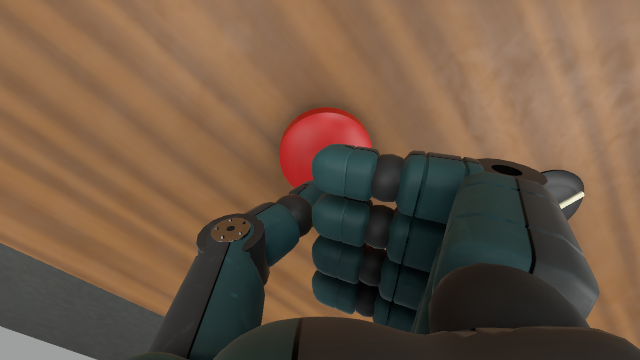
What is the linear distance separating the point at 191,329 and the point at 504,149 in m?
0.314

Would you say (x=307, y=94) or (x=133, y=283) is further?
(x=133, y=283)

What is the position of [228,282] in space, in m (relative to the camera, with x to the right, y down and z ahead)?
(-0.035, 0.039, 0.088)

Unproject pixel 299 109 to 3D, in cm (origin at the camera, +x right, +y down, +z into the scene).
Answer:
(-2.0, -6.9, 23.0)

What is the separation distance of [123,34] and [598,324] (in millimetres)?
801

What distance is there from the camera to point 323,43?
0.671ft

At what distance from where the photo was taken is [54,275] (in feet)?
4.809

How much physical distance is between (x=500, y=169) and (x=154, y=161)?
297 mm

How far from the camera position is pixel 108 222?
28.7 centimetres

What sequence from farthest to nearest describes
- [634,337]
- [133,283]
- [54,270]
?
[54,270] → [634,337] → [133,283]

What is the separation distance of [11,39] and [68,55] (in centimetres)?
4.3

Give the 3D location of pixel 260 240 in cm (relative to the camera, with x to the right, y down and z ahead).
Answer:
(-2.8, 2.9, 11.1)

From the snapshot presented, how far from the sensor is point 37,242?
29.9 centimetres

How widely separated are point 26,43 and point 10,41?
0.012 metres

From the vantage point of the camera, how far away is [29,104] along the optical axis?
0.221 meters

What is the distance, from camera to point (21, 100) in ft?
0.720

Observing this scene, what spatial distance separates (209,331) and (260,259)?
0.142 feet

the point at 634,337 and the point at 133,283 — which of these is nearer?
the point at 133,283

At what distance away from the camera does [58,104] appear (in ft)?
0.729

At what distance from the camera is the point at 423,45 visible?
208 mm

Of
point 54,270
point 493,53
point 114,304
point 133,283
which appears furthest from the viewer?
point 114,304

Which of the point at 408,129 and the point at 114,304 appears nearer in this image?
the point at 408,129

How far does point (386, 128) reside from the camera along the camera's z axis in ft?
0.793
